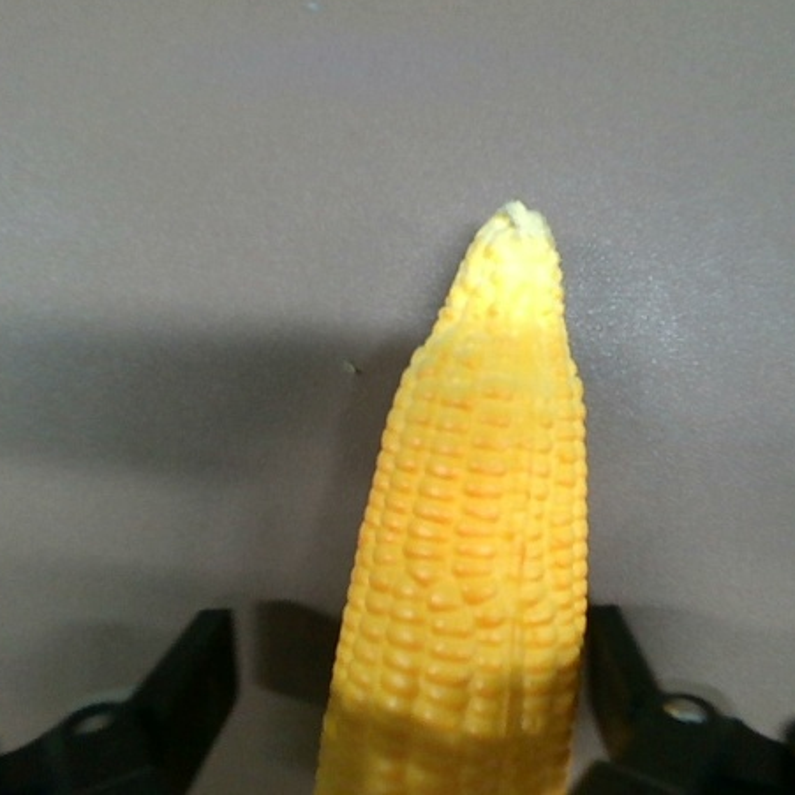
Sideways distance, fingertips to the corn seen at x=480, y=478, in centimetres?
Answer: Right: 1.4 cm.
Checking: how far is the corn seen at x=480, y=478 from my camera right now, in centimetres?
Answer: ~11.7 cm.
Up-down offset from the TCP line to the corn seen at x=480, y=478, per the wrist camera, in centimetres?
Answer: Up: 4.7 cm.
